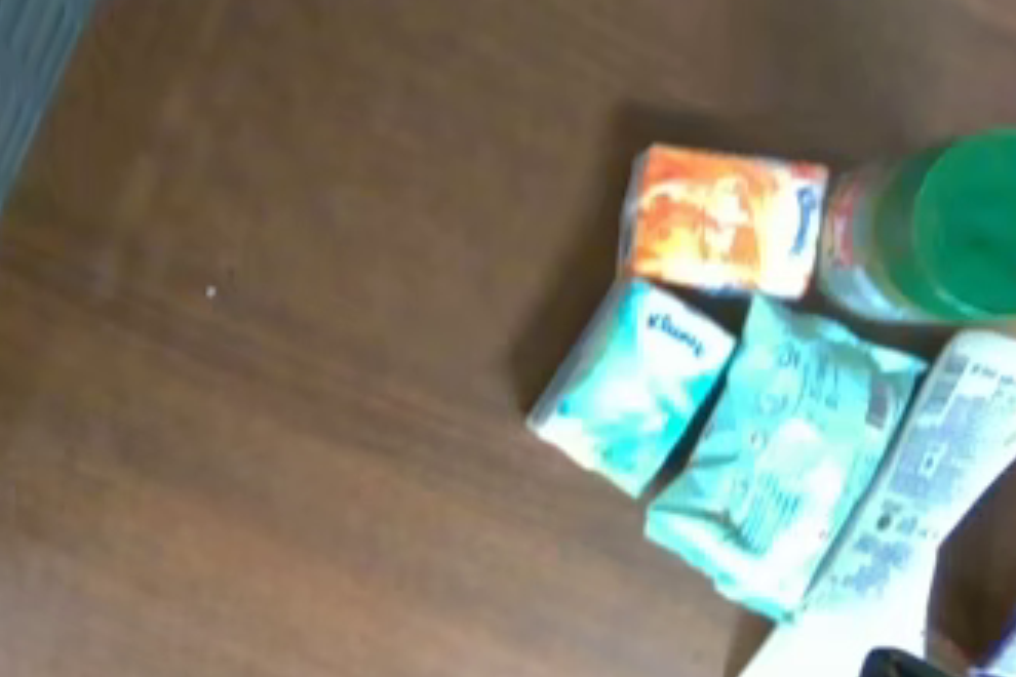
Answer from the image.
Q1. Which half of the picture would contain the small green packet at (752, 509), left or right, after a flip that keeps the top and bottom edges where they are?
1: right
2: left
A1. 2

Q2. Treated as a south-up map, would the small green packet at (752, 509) lie to the south of the orange packet at (718, 232)?
1: yes
2: no
A2. 2

Q3. If only the right half of the picture were blacked out, would the orange packet at (718, 232) be mostly blacked out too?
1: yes
2: no
A3. 1

